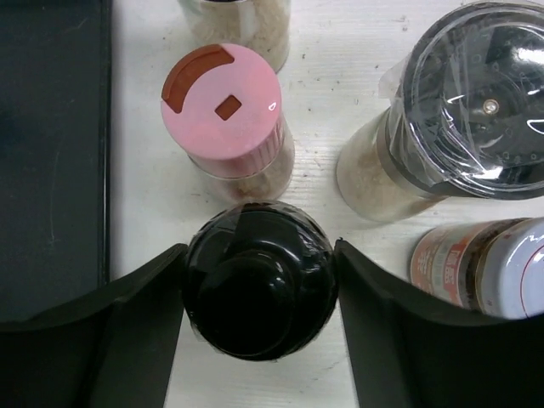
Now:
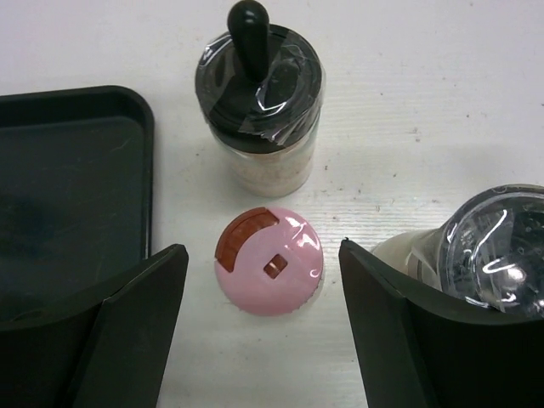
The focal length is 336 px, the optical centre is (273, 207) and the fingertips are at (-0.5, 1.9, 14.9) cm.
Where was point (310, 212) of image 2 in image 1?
[284, 103]
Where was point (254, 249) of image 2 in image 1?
[205, 89]
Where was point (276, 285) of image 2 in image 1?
[229, 127]
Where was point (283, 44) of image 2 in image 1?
out of view
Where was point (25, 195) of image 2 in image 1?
out of view
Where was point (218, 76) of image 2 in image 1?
out of view
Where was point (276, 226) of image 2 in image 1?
[230, 65]
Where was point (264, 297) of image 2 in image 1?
[216, 140]
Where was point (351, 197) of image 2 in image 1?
[329, 89]
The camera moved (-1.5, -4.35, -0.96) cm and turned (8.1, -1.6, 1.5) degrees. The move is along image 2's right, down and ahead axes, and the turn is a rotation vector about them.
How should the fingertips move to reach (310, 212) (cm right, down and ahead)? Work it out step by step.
In image 1: (284, 103)
Lens distortion: small
Corrected for the turn = (284, 103) rotated by (-8.1, 1.6, -1.5) degrees = (291, 153)
Shift in y = 153 - 212 = -59 px
Pixels from centre = 153 - 207 = -54 px
Depth = (focal length × move down - pixels from centre × move ahead) / shift = (336 × (-4.35) - (-54) × (-0.96)) / (-59) = (-1461.6 - 51.84) / (-59) = -1513.44 / (-59) = 25.7 cm
Right of the camera = (x - centre x) × depth / focal length = (310 - 273) × 25.7 / 336 = 2.8 cm
Down from the camera = (y - centre y) × depth / focal length = (212 - 207) × 25.7 / 336 = 0.4 cm
From the fingertips = (right, down, depth) - fingertips = (2.8, 0.4, 25.7) - (-0.5, 1.9, 14.9) = (3.3, -1.5, 10.8) cm
Is that point where the fingertips would close? no
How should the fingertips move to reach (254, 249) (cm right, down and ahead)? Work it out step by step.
In image 1: (205, 89)
Lens distortion: small
Corrected for the turn = (205, 89) rotated by (-8.1, 1.6, -1.5) degrees = (215, 142)
Shift in y = 142 - 249 = -107 px
Pixels from centre = 142 - 207 = -65 px
Depth = (focal length × move down - pixels from centre × move ahead) / shift = (336 × (-4.35) - (-65) × (-0.96)) / (-107) = (-1461.6 - 62.4) / (-107) = -1524 / (-107) = 14.2 cm
Right of the camera = (x - centre x) × depth / focal length = (254 - 273) × 14.2 / 336 = -0.8 cm
Down from the camera = (y - centre y) × depth / focal length = (249 - 207) × 14.2 / 336 = 1.8 cm
From the fingertips = (right, down, depth) - fingertips = (-0.8, 1.8, 14.2) - (-0.5, 1.9, 14.9) = (-0.3, -0.1, -0.7) cm
Is that point where the fingertips would close? yes
